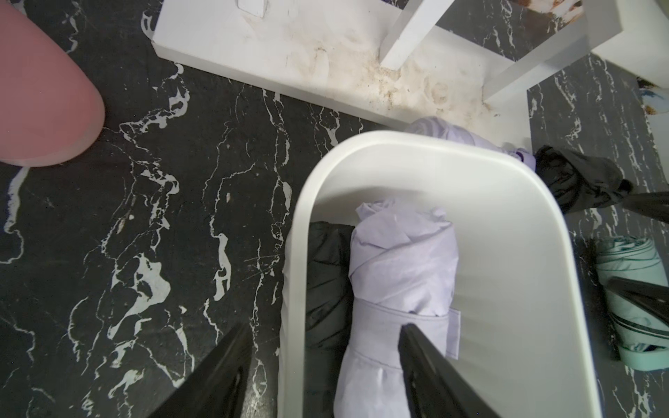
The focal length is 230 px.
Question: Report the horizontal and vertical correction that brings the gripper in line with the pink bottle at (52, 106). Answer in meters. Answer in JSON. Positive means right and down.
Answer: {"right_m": -0.173, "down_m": -0.073}

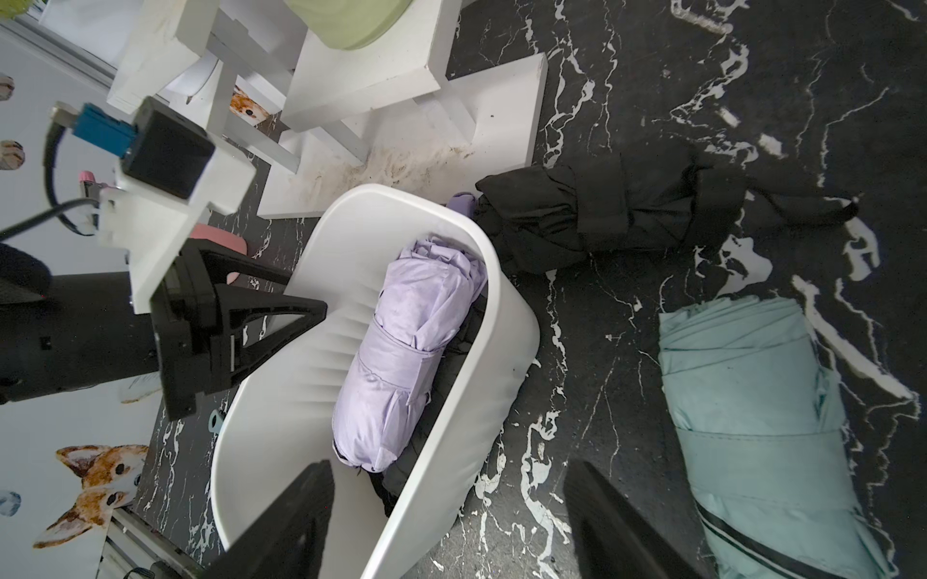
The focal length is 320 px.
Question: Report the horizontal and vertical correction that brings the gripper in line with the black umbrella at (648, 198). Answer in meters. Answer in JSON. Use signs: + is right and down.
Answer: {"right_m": 0.129, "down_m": -0.045}

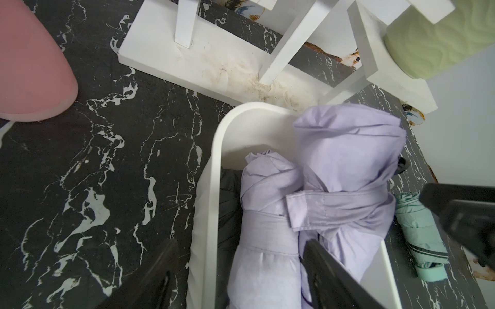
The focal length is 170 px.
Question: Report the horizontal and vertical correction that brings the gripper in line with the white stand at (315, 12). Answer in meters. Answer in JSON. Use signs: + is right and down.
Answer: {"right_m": 0.095, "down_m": -0.137}

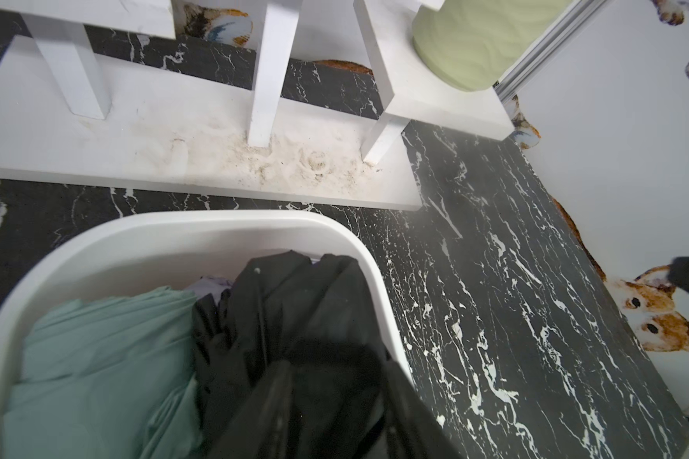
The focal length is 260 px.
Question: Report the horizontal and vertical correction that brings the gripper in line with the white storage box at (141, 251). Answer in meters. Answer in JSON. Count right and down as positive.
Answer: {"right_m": -0.097, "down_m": -0.019}

